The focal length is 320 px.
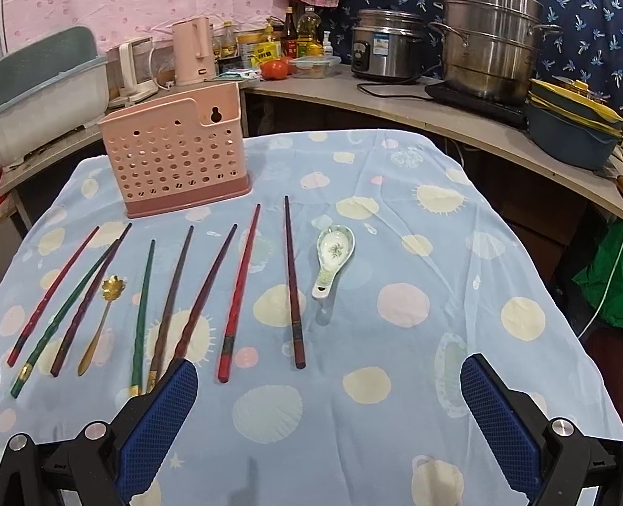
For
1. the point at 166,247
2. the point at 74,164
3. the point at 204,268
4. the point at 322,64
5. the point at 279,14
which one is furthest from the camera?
the point at 279,14

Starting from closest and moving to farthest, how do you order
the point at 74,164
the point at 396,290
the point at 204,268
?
the point at 396,290, the point at 204,268, the point at 74,164

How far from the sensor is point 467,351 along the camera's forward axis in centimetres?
22.8

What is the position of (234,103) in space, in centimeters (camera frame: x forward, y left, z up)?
(40.7, 10.7, 20.6)

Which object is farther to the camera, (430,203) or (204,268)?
(430,203)

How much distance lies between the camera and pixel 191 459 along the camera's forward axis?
0.174 m

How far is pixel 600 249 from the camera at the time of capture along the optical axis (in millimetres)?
508

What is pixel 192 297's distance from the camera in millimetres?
293

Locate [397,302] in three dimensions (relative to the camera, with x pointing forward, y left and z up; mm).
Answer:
(276, -74, -43)

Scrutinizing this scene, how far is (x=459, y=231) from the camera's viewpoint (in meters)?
0.343

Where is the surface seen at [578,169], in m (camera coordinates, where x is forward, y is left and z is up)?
(0.500, -0.558, 0.188)

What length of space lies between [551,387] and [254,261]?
299 mm

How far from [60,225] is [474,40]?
0.947 metres

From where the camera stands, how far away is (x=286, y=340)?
0.832 ft

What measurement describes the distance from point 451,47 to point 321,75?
1.548ft

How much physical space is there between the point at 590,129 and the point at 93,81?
3.832 ft

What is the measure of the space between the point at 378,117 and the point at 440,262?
0.544 meters

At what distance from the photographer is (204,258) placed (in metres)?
0.338

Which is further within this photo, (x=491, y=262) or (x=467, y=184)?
(x=467, y=184)

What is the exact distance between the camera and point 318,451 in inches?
7.01

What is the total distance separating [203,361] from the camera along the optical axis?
9.42 inches

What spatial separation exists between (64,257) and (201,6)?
45.44 inches

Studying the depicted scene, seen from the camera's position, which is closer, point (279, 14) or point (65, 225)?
point (65, 225)
